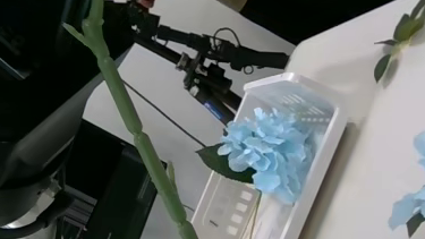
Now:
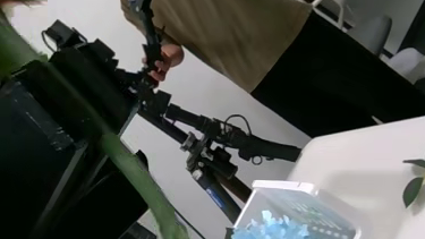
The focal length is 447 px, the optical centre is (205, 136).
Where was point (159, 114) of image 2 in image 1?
[151, 37]
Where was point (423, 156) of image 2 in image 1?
[391, 36]
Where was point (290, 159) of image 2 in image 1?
[280, 66]
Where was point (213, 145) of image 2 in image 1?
[206, 62]
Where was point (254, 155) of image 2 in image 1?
[245, 65]
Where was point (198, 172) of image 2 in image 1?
[195, 89]
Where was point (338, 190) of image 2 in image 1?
[322, 83]
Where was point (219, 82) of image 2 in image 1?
[209, 7]
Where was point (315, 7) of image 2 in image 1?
out of view
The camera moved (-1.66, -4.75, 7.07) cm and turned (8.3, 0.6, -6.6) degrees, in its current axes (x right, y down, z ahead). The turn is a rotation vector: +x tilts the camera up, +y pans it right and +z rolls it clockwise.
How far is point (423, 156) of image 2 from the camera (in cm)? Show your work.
In image 1: (391, 36)
Lens distortion: small
With the camera's turn undone = (391, 36) rotated by (-8.3, -0.6, 6.6) degrees = (389, 124)
Shift in x = 389 − 423 = -34 px
Pixels from centre = 389 − 205 = 184 px
Depth = (focal length × move right − pixels from centre × move ahead) ÷ shift = (447 × (-1.66) − 184 × 7.07) ÷ (-34) = (-742.02 − 1300.88) ÷ (-34) = -2042.9 ÷ (-34) = 60.1 cm
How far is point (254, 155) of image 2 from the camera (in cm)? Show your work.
In image 1: (245, 65)
Lens distortion: small
With the camera's turn undone = (245, 65) rotated by (-8.3, -0.6, 6.6) degrees = (244, 135)
Shift in y = 135 − 155 = -20 px
Pixels from centre = 135 − 136 = -1 px
Depth = (focal length × move down − pixels from centre × move ahead) ÷ shift = (447 × (-4.75) − (-1) × 7.07) ÷ (-20) = (-2123.25 − (-7.07)) ÷ (-20) = -2116.18 ÷ (-20) = 105.8 cm
